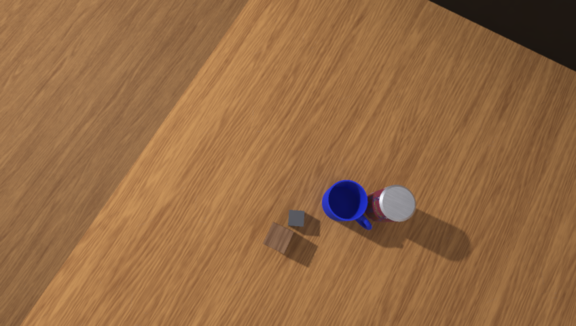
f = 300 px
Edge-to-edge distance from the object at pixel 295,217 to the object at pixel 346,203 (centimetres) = 4.2
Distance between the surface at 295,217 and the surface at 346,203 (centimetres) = 12.0
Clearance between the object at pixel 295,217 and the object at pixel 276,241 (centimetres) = 0.6
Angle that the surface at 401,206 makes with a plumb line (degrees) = 90
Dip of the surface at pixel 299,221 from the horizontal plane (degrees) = 0
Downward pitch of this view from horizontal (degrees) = 78
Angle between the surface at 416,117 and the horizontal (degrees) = 0
